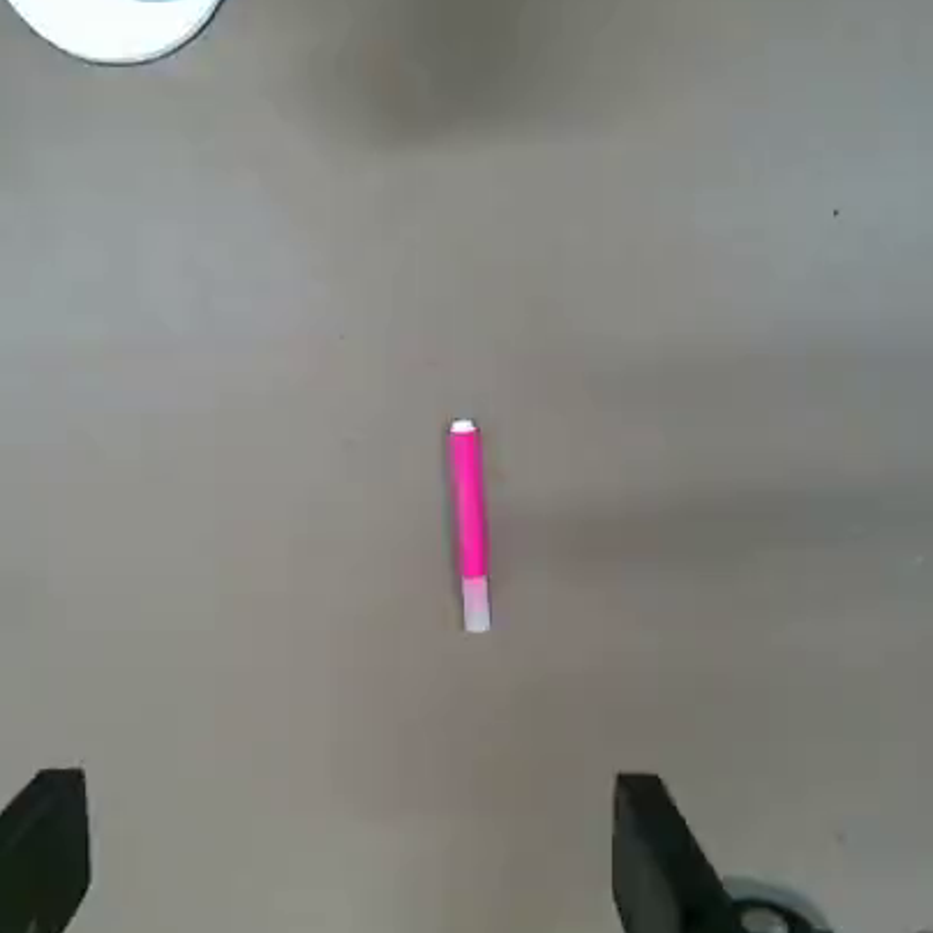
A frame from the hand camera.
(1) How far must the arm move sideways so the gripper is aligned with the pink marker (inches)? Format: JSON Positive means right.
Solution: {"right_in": 1.7}
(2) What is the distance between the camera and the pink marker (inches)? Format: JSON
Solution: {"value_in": 21.7}
